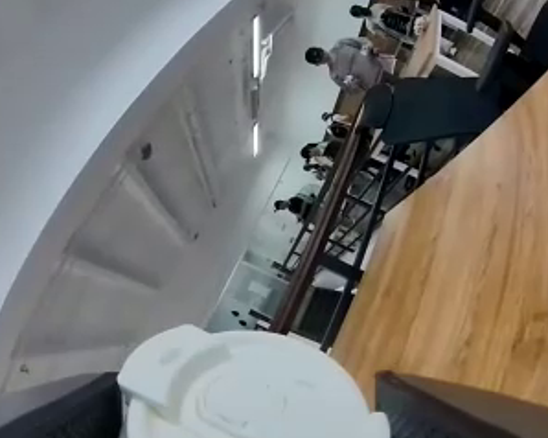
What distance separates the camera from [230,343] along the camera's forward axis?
78 millimetres

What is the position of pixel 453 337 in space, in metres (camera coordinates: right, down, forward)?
(0.295, 0.185, 0.390)

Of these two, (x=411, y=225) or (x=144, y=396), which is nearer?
(x=144, y=396)

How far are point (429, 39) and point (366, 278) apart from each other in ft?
6.15

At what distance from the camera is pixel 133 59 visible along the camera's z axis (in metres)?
1.55

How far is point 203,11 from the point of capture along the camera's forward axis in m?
1.78

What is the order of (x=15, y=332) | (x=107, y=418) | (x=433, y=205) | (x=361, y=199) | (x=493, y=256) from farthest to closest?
(x=361, y=199)
(x=15, y=332)
(x=433, y=205)
(x=493, y=256)
(x=107, y=418)

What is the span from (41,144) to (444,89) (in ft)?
6.95

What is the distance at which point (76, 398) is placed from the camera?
50 mm

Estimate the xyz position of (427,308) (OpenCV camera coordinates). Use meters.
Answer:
(0.311, 0.173, 0.509)

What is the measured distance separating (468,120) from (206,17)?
1789 mm

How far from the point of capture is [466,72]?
4.869 ft

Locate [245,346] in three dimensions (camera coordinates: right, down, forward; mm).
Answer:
(-8, 39, 79)

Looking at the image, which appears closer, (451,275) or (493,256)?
(493,256)

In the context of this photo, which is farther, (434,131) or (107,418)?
(434,131)

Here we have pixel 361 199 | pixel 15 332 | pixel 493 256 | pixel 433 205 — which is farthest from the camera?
pixel 361 199

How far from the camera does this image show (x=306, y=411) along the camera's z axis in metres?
0.07

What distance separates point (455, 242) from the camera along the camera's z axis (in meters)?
0.53

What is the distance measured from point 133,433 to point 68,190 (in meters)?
1.47

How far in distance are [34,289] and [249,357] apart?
5.205 ft

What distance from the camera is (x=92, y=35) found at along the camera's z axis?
1.69m

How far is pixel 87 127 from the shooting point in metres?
1.30

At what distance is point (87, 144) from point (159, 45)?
87.3 centimetres
